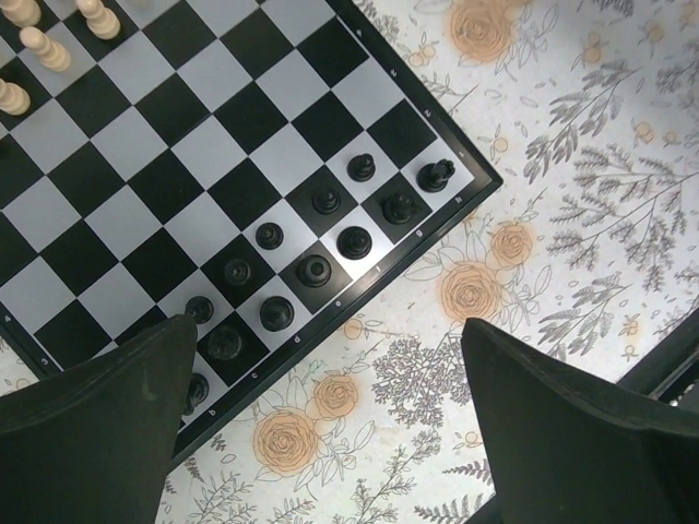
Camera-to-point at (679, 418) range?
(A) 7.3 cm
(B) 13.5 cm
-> (A) 7.3 cm
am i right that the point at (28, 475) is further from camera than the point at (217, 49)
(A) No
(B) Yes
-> (A) No
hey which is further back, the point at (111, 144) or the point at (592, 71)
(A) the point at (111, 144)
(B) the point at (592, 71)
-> (B) the point at (592, 71)
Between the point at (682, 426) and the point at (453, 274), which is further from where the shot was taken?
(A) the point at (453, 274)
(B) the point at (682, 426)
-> (A) the point at (453, 274)
